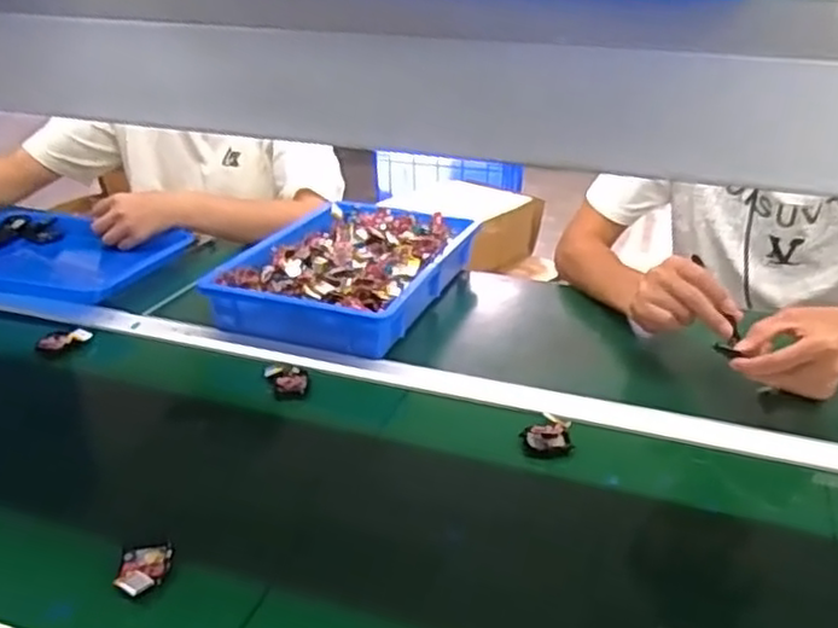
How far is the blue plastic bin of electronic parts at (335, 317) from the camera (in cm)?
101.1
